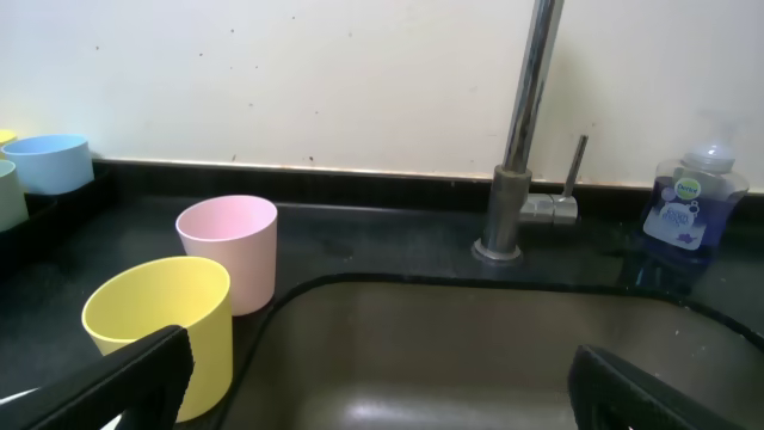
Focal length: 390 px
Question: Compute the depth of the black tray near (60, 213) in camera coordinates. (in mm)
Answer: It's about 399 mm away.

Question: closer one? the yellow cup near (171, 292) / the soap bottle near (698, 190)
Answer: The yellow cup is the nearer one.

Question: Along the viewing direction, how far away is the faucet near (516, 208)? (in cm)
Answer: About 37.5 cm from the camera.

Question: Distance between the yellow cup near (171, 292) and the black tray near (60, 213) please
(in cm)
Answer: Best guess: 24.7 cm.

